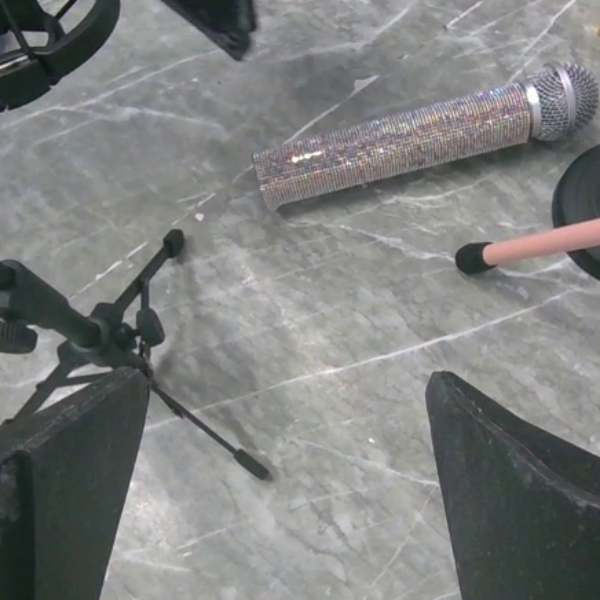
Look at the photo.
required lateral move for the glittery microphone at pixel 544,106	right
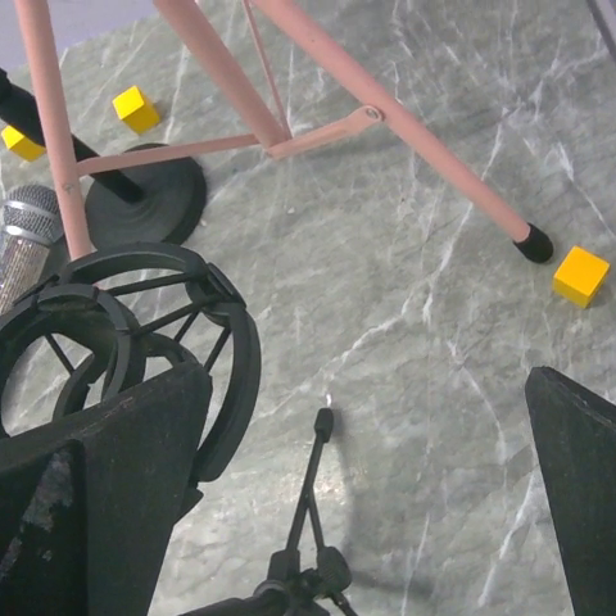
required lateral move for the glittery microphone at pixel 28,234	left
